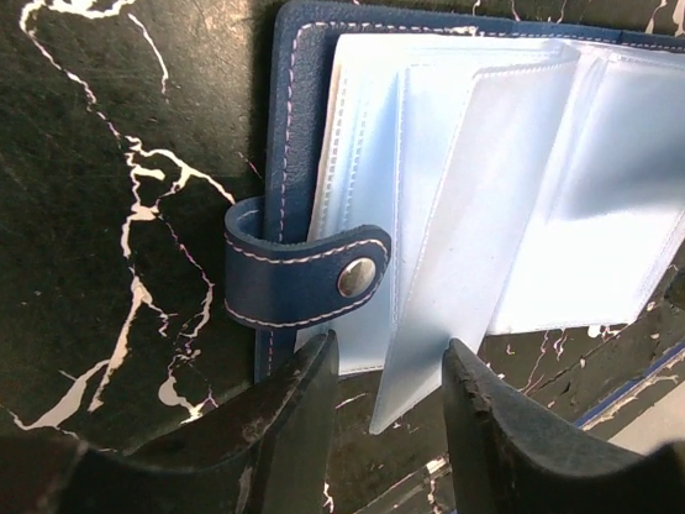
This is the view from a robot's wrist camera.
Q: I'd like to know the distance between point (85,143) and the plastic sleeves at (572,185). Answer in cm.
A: My estimate is 12.0 cm.
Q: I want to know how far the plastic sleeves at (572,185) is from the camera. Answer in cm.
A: That's 14.7 cm.
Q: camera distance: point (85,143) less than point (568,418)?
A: Yes
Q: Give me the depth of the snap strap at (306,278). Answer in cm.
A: Estimated at 10.6 cm.
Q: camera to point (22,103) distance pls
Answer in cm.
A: Maybe 9.1 cm.
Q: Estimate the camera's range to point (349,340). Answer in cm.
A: 15.1 cm.
